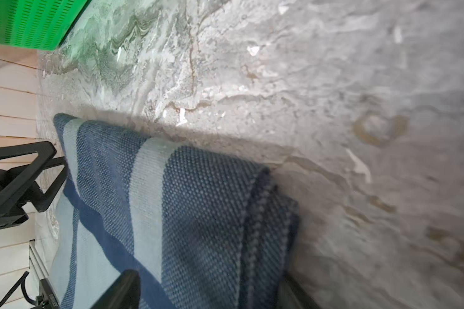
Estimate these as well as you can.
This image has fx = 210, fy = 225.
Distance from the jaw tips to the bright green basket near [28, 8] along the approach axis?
roughly 9.6 in
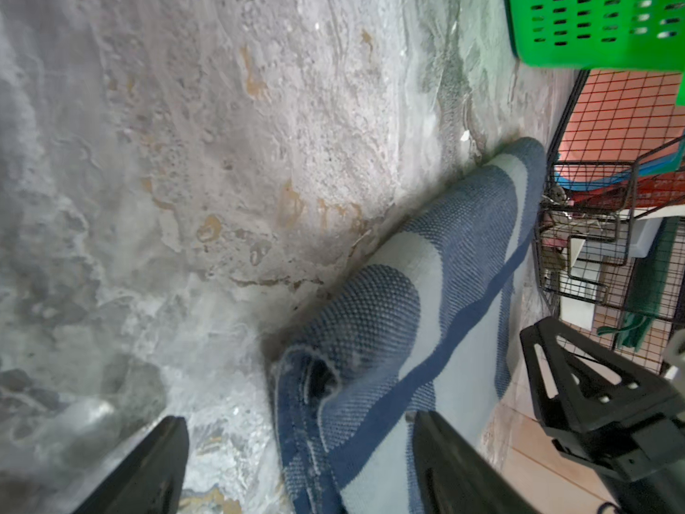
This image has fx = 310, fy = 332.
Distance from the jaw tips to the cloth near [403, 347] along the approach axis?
roughly 1.4 in
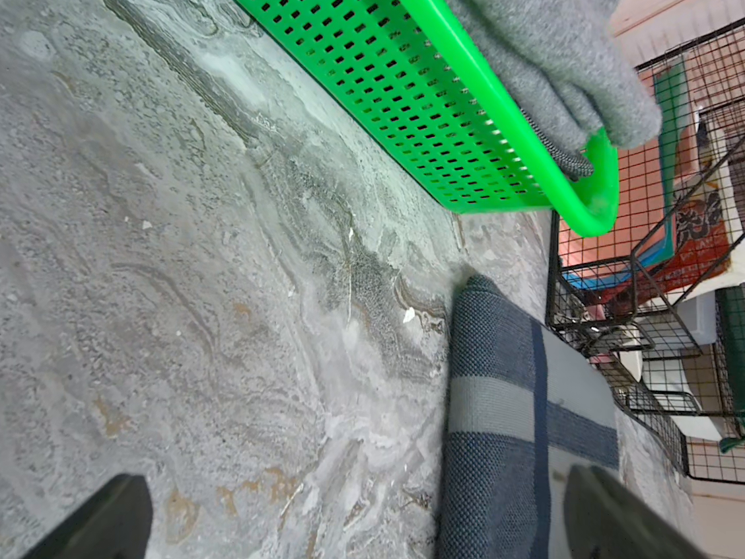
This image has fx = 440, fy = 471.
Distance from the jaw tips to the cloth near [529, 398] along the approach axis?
roughly 6.2 in
